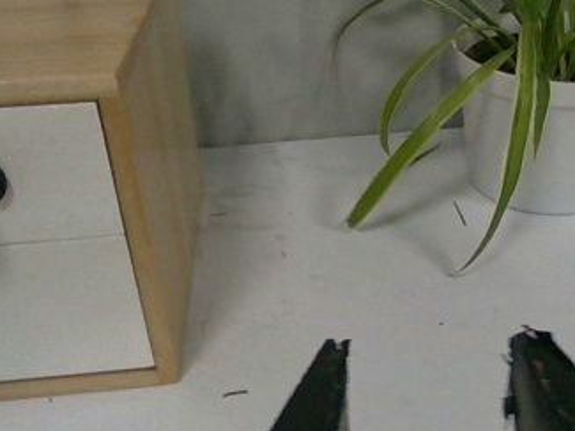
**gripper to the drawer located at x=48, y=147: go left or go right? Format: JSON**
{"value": "left"}

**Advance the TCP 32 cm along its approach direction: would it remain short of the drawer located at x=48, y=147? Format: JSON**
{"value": false}

